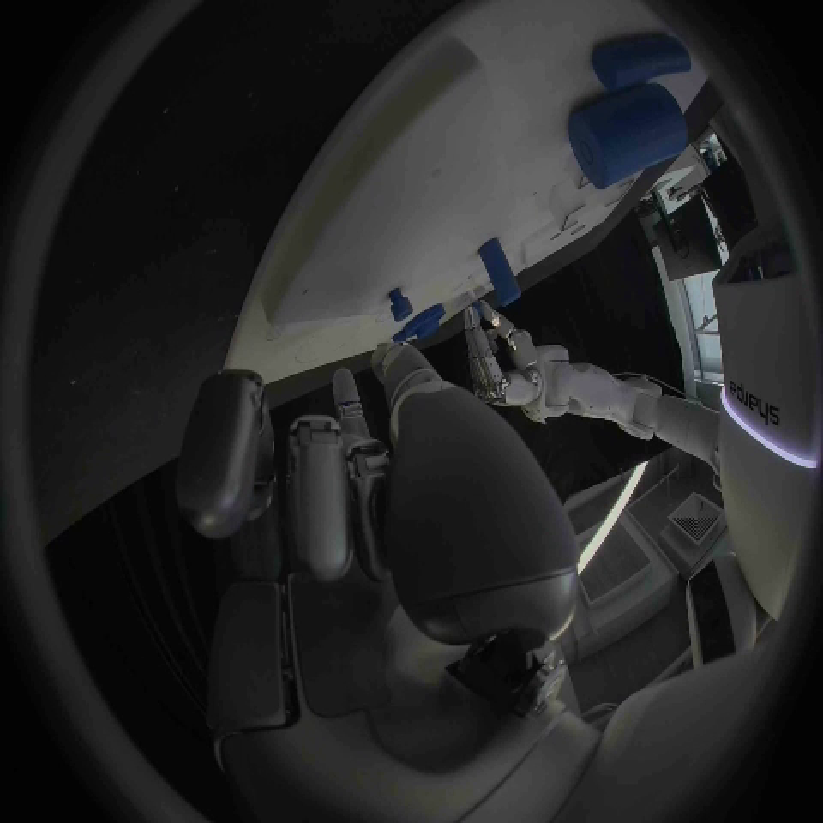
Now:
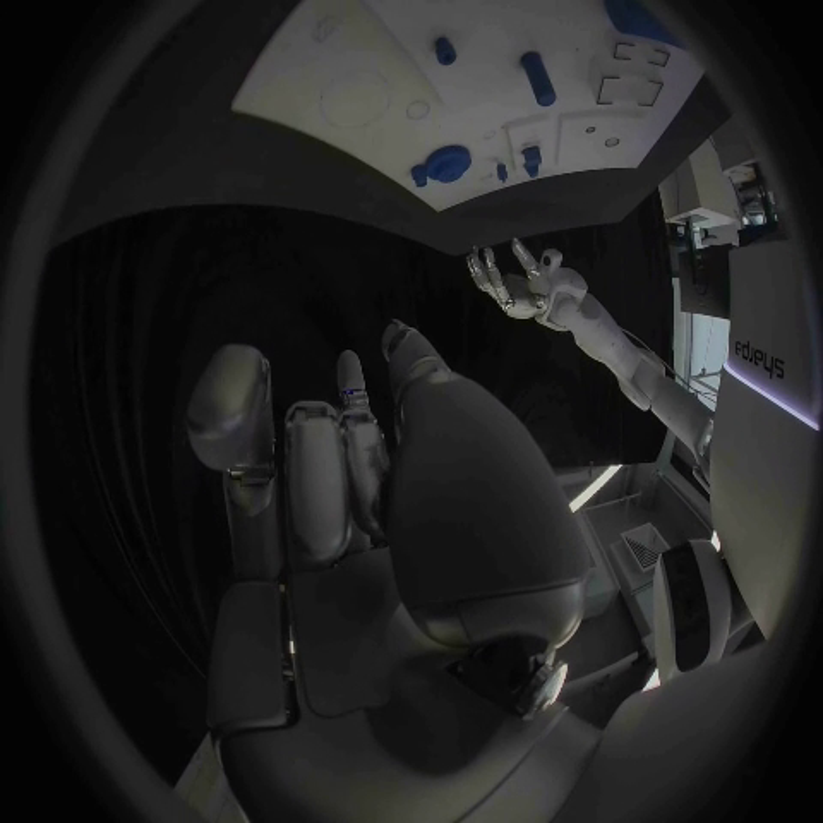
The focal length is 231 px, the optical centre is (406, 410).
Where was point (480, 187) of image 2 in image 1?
[457, 308]
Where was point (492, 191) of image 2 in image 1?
[469, 304]
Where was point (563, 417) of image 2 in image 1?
[582, 441]
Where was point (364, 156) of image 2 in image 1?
[346, 355]
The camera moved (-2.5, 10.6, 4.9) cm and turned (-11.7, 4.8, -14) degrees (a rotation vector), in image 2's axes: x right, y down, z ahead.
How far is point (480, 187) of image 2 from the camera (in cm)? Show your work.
Match in image 1: (457, 308)
Lens distortion: too large to triangulate
Depth ~ 31.1 cm
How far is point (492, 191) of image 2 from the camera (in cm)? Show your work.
Match in image 1: (469, 304)
Lens distortion: too large to triangulate
Depth ~ 32.3 cm
